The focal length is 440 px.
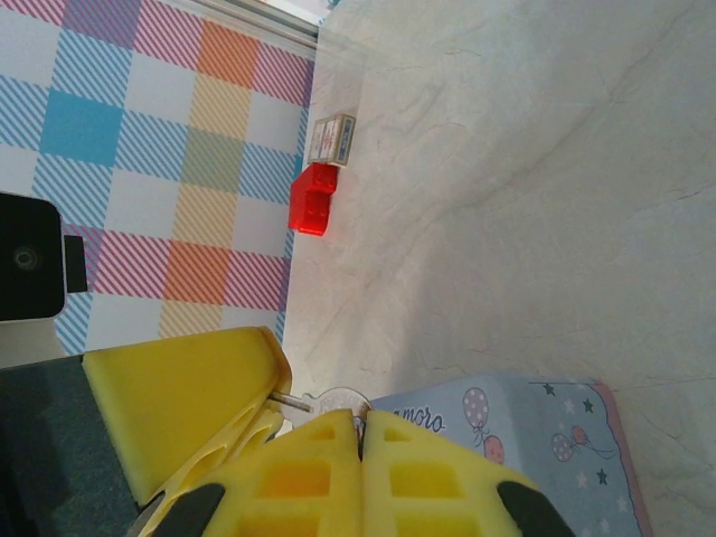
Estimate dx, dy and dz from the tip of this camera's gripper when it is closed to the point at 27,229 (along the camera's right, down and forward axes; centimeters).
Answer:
(-10.9, -4.8, 5.0)

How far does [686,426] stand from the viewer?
0.612 feet

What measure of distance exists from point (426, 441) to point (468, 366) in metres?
0.241

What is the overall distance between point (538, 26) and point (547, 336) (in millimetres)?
203

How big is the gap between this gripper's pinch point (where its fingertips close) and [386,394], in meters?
0.304

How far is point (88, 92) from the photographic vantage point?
596 millimetres

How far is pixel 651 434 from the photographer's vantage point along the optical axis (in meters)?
0.198

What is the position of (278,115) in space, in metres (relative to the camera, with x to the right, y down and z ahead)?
(-0.124, -0.255, 0.724)

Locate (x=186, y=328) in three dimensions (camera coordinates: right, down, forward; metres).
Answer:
(-0.243, 0.085, 0.640)

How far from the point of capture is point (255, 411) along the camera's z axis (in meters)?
0.103

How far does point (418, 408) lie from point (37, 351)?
0.168 metres

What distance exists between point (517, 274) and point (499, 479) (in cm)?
23.0

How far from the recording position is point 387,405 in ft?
0.828

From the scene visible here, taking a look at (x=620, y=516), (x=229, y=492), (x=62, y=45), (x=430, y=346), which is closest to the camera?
(x=229, y=492)

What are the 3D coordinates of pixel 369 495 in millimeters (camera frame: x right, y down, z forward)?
(2, 32, 62)

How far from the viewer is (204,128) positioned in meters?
0.666

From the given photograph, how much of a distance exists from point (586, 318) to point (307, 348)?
37.4cm

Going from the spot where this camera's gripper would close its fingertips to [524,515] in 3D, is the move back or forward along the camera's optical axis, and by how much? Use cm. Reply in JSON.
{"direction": "back", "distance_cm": 3.6}

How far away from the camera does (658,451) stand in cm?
19.5

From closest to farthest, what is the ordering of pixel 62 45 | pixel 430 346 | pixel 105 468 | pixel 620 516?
pixel 105 468, pixel 620 516, pixel 430 346, pixel 62 45

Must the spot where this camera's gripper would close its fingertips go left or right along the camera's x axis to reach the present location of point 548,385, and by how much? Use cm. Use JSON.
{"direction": "right", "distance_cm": 8.6}

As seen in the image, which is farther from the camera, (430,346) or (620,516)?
(430,346)

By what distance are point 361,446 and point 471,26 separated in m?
0.368

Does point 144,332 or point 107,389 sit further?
point 144,332

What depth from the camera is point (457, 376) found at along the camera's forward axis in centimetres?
31.3

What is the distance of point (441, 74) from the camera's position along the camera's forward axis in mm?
377

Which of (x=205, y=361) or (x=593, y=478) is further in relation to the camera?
(x=593, y=478)
